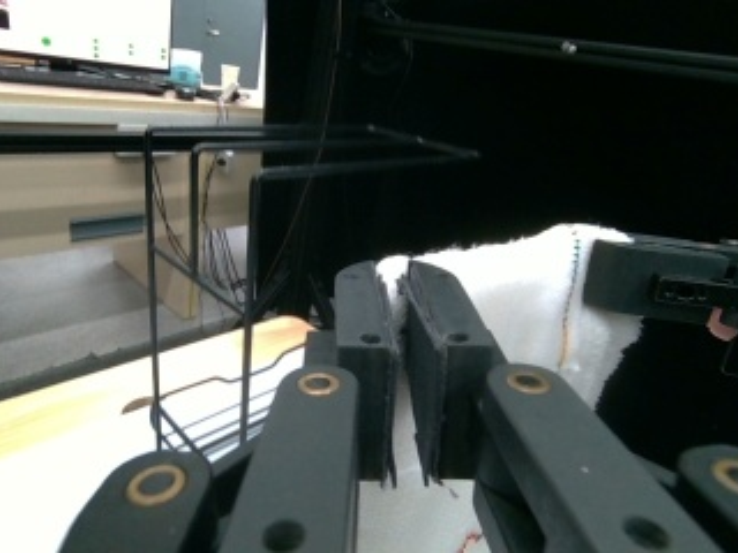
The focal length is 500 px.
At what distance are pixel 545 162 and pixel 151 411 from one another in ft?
3.36

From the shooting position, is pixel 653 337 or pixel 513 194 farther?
pixel 513 194

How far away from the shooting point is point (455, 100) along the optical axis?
4.287ft

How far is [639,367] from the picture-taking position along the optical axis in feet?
3.75

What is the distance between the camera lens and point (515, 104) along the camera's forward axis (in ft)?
3.92

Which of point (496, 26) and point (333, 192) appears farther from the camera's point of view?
point (333, 192)

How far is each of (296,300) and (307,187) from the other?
374 millimetres

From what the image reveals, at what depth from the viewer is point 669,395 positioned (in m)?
1.11

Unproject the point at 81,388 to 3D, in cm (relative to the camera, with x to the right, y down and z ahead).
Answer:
(-28.3, 11.0, 47.6)

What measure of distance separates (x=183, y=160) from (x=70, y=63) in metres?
0.45

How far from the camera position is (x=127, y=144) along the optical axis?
40.67 inches

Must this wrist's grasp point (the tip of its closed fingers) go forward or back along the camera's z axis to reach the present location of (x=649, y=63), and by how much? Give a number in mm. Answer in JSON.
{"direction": "forward", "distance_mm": 830}

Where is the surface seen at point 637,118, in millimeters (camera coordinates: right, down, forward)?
(531, -314, 1020)

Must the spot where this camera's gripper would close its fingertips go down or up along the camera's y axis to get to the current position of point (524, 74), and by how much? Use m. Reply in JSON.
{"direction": "up", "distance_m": 0.469}

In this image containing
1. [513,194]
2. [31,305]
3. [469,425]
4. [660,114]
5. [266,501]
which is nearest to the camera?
[266,501]

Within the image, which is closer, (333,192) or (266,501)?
(266,501)

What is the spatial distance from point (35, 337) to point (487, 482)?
1781mm

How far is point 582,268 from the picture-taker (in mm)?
177

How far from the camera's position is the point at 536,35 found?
1064 mm

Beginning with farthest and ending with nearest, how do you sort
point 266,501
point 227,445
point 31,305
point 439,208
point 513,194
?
point 31,305 > point 439,208 > point 513,194 > point 227,445 > point 266,501

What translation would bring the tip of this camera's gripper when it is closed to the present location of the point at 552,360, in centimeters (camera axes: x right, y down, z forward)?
(6.1, 2.2, 6.6)

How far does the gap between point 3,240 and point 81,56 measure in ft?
2.07

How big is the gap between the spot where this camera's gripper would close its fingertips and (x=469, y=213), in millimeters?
1272

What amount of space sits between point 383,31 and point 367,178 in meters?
0.41

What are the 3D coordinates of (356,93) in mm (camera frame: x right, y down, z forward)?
(-38, -521, 1421)

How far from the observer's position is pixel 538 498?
0.06m

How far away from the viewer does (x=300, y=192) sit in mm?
1423
